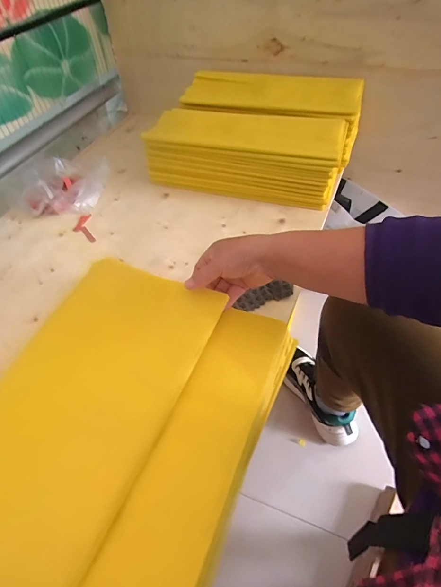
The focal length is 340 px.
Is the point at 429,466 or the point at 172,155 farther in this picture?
the point at 172,155

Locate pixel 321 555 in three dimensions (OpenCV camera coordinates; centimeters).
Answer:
(19.4, 50.4, 66.2)

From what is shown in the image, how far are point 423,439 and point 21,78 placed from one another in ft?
3.03

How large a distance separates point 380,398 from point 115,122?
1.08m

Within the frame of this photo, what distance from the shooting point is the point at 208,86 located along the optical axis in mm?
764

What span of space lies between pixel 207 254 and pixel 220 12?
66.3 centimetres

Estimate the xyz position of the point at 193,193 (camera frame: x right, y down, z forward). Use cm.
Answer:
(-5.7, -21.4, 73.1)

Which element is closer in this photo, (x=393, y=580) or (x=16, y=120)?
(x=393, y=580)

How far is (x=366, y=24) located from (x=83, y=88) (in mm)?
674

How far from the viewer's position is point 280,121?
66.6 cm

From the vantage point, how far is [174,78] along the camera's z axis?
0.92 m

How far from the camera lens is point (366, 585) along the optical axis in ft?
1.02

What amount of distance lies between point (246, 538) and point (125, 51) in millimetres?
1193

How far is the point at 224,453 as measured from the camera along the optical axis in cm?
35.3

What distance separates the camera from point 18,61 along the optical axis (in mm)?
690

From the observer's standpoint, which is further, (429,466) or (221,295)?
(221,295)

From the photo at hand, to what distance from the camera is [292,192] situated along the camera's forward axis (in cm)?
65.5

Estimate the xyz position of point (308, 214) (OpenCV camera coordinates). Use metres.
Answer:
(0.168, -0.150, 0.656)

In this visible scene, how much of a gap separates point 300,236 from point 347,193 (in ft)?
2.07

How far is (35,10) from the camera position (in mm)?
707

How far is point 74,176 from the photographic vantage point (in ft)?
2.52

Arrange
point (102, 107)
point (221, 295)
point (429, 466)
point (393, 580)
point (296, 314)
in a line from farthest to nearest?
point (102, 107) → point (296, 314) → point (221, 295) → point (429, 466) → point (393, 580)

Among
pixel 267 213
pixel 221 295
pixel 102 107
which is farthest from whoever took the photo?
pixel 102 107
